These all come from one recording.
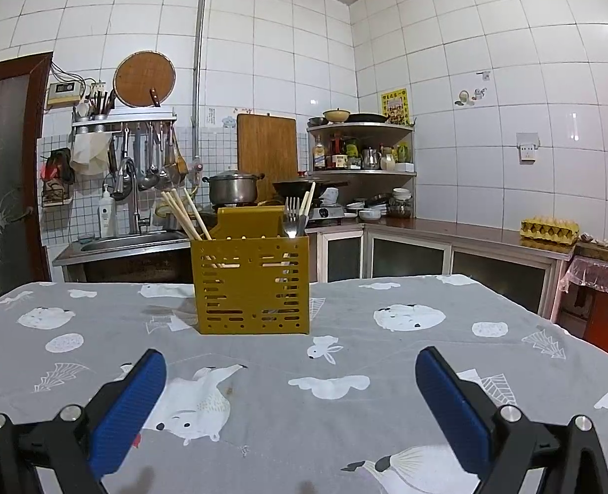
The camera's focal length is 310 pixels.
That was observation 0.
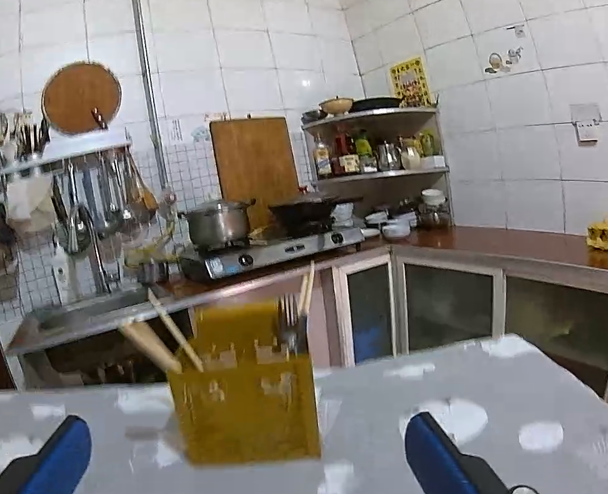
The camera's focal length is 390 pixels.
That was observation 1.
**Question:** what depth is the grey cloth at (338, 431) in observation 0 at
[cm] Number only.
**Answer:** 21

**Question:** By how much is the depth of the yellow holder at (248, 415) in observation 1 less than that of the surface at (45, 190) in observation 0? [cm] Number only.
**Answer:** 71

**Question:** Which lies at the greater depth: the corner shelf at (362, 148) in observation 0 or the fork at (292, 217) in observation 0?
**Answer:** corner shelf

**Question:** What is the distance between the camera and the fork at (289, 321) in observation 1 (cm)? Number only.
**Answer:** 43

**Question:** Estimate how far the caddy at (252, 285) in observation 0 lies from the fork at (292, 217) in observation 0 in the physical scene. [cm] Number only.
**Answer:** 12

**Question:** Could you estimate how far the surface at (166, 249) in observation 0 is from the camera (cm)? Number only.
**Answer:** 108

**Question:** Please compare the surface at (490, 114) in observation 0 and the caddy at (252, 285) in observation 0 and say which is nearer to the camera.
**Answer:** caddy at (252, 285) in observation 0

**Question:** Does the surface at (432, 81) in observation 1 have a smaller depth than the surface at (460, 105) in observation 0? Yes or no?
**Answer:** No

